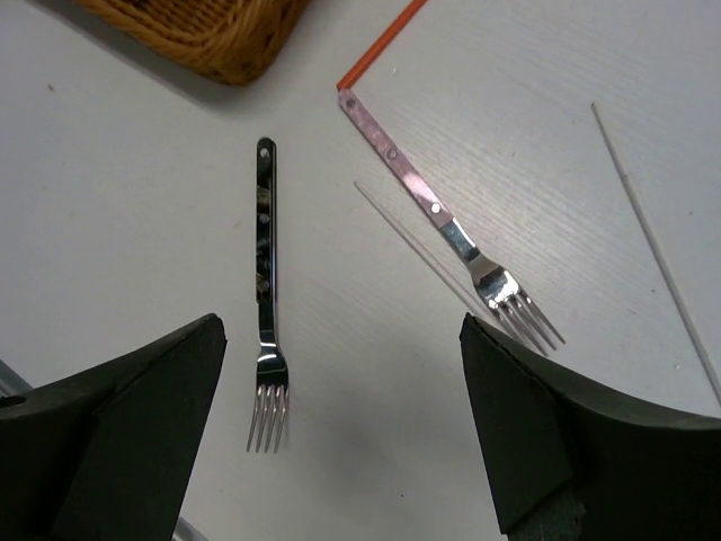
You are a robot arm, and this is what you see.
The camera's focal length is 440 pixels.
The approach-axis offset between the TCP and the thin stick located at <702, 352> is 0.049 m.
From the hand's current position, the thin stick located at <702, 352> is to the right.
